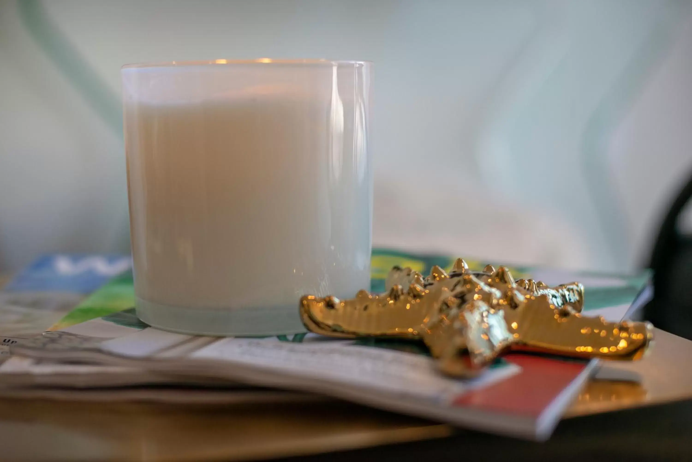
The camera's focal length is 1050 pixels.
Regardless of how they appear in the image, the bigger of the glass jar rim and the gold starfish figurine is the gold starfish figurine.
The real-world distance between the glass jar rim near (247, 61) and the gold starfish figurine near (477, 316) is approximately five inches.
